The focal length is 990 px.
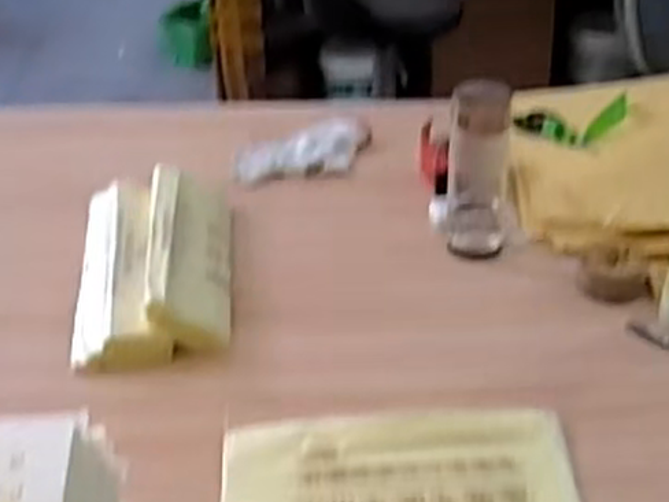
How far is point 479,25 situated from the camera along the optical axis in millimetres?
2812

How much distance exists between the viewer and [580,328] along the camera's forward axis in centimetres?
101.1

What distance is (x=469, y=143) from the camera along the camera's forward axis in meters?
1.054

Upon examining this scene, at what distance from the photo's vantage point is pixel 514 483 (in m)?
0.820

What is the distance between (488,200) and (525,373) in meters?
0.214

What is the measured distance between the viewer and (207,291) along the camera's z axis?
1.025 m

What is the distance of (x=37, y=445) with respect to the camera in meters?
0.719

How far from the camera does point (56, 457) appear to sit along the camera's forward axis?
2.323ft

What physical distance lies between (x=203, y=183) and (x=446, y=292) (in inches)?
13.47

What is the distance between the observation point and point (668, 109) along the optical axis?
1284 millimetres

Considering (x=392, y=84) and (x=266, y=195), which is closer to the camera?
(x=266, y=195)

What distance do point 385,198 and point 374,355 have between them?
10.43 inches

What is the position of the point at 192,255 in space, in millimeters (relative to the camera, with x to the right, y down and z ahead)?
(-150, 5, 1059)

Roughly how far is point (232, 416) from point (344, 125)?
0.530m

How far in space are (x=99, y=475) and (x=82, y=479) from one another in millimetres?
24

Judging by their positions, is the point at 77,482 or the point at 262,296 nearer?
the point at 77,482

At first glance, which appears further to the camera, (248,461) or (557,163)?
(557,163)

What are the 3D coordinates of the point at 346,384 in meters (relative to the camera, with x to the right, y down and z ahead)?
(0.012, 0.132, 0.981)

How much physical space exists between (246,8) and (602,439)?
82.09 inches

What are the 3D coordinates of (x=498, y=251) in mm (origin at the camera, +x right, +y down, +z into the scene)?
(186, 1, 1112)

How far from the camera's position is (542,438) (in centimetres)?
86.5

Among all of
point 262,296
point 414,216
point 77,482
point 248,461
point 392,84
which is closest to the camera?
point 77,482

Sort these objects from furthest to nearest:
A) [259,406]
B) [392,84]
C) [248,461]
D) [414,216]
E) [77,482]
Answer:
[392,84] > [414,216] > [259,406] > [248,461] > [77,482]
